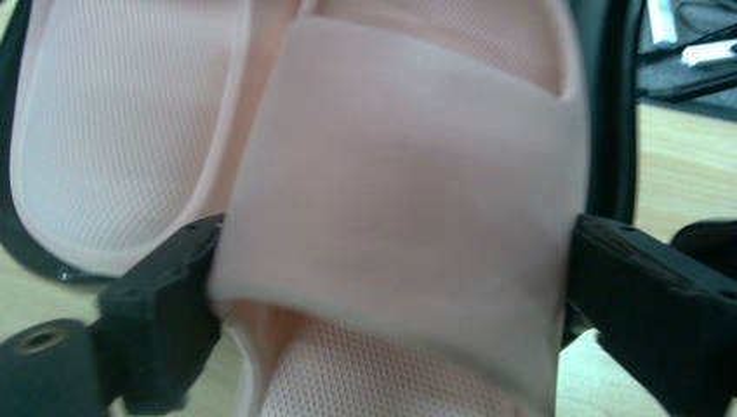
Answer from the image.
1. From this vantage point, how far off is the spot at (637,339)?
7.1cm
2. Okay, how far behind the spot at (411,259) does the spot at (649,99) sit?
109.8cm
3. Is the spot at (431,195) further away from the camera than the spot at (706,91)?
No
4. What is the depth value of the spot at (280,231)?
8.3cm
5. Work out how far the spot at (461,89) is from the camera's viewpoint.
9.8cm
